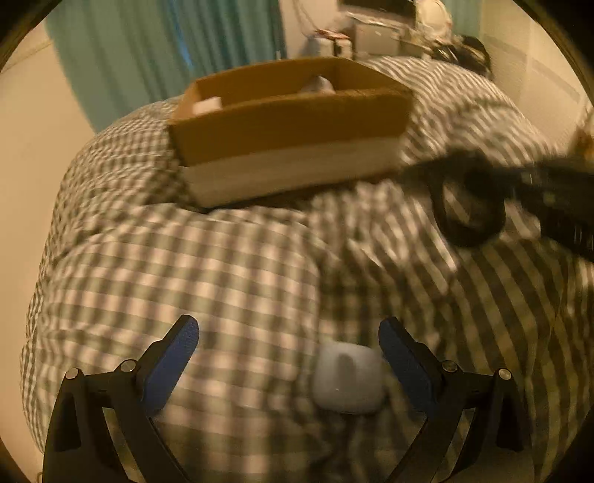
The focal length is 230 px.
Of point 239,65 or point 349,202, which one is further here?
point 239,65

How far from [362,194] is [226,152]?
0.432ft

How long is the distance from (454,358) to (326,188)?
185 millimetres

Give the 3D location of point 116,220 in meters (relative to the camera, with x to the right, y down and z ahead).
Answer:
(-0.150, -0.030, 0.156)

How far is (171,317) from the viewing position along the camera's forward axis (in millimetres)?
111

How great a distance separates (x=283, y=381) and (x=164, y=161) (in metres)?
0.28

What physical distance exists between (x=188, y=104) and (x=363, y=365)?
0.29 m

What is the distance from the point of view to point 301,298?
15.4 cm

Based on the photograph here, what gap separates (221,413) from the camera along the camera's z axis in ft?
0.27

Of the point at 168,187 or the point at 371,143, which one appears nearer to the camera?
the point at 371,143

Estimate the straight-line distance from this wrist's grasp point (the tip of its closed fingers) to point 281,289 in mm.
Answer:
23

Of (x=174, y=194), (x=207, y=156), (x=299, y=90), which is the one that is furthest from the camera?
(x=299, y=90)

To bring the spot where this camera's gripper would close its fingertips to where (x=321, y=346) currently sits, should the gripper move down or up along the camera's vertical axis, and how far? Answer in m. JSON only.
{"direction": "down", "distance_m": 0.026}

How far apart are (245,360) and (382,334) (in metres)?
0.07

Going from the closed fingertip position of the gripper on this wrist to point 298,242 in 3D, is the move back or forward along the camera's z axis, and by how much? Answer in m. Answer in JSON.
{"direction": "forward", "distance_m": 0.043}

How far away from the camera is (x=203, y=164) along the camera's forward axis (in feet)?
0.54

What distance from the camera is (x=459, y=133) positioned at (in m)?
0.19

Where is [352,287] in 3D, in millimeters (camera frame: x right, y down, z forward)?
(50, 26, 173)

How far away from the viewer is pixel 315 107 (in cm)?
14.4

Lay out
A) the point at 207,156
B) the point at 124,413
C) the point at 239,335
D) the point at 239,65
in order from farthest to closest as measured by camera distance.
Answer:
the point at 239,65, the point at 207,156, the point at 239,335, the point at 124,413

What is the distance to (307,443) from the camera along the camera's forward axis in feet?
0.30

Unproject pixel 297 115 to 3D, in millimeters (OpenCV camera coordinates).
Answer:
(7, -103, 147)

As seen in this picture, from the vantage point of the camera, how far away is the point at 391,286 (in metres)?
0.17

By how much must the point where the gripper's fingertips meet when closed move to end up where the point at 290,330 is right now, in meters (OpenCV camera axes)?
(0.001, 0.012, 0.008)

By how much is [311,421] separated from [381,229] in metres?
0.17

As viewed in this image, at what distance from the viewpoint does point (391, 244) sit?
7.66 inches
